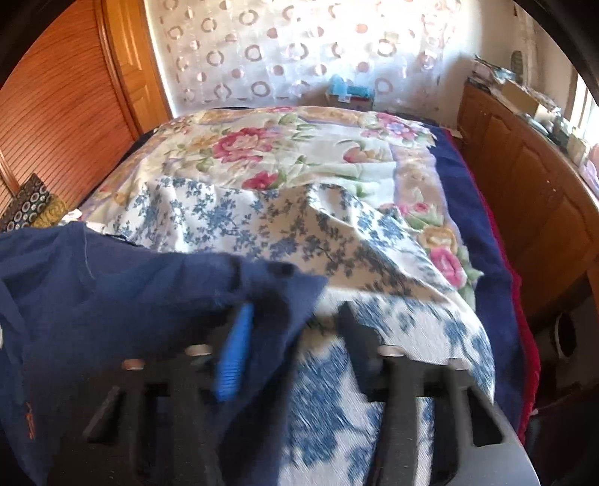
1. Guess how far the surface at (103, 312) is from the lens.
12.2 centimeters, roughly.
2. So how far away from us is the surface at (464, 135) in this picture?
About 120.9 centimeters from the camera.
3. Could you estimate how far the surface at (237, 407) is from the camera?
Its depth is about 8.8 centimeters.
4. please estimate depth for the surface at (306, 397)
Estimated at 10.0 centimeters.
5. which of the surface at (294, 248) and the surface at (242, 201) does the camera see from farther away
the surface at (242, 201)
